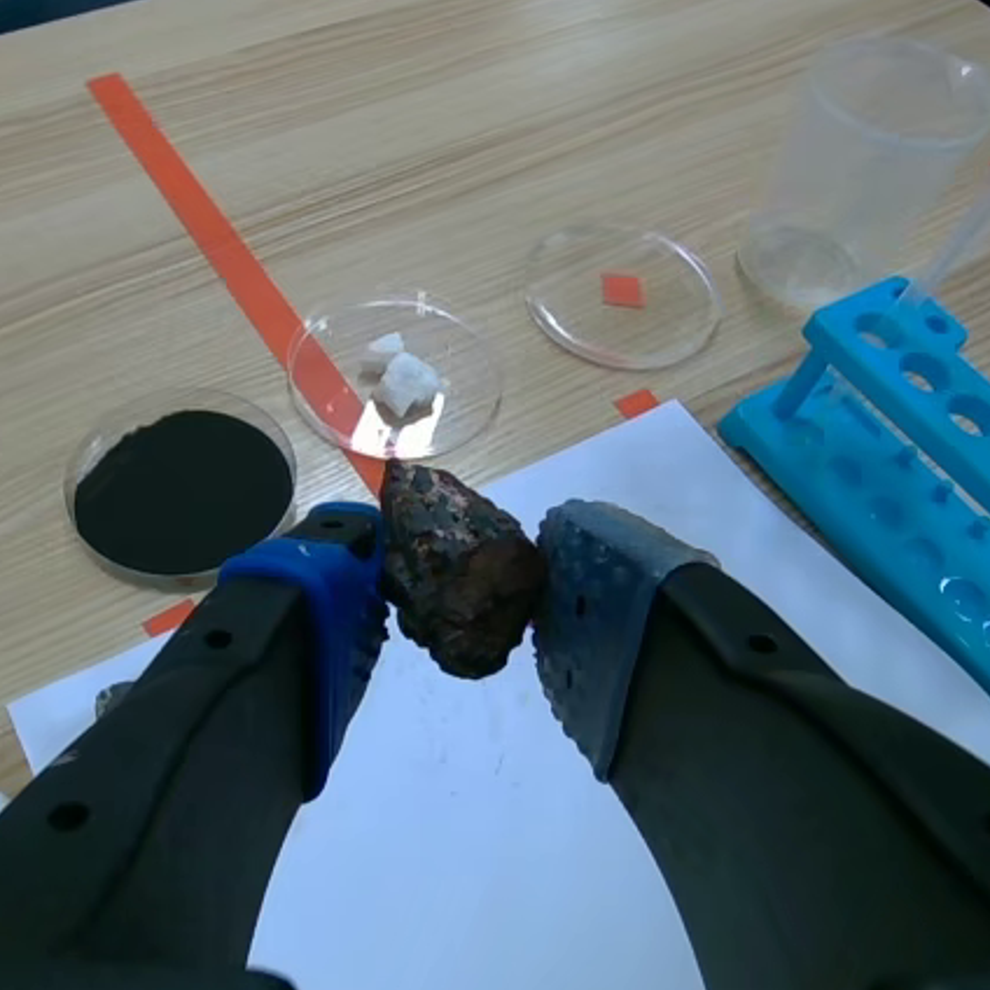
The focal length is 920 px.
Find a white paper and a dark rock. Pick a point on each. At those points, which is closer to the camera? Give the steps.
White paper: pixel (472, 925), depth ≈ 27.8 cm
Dark rock: pixel (461, 575), depth ≈ 13.5 cm
Comparison: 13.5 < 27.8
Answer: dark rock
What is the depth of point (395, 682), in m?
0.318
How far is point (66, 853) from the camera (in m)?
0.073
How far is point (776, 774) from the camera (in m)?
0.092
